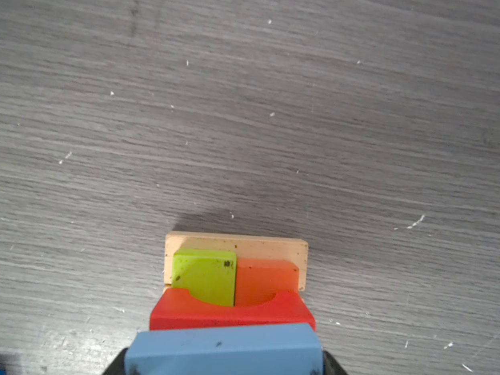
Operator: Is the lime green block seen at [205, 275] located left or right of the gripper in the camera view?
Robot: Left.
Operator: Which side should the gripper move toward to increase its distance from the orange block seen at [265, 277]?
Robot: Left.
